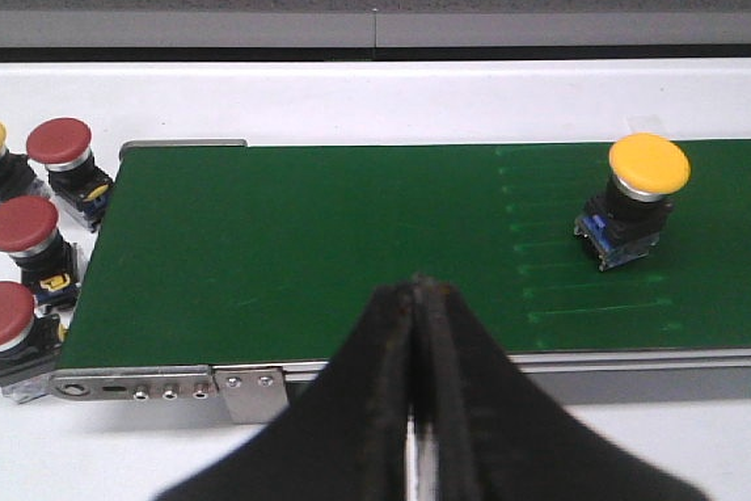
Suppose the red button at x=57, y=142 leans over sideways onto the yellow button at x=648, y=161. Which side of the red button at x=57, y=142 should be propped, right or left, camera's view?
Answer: right
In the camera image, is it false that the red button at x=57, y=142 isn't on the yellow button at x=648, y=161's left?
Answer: yes
